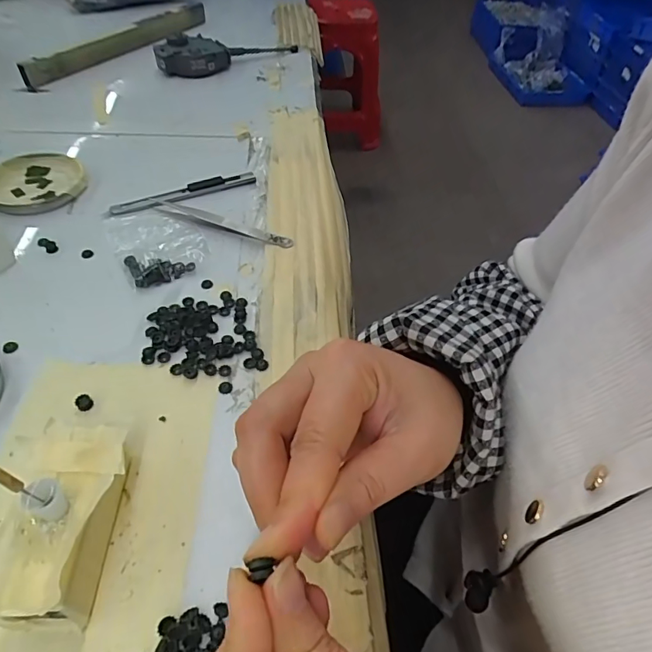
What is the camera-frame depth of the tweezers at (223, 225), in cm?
38.0
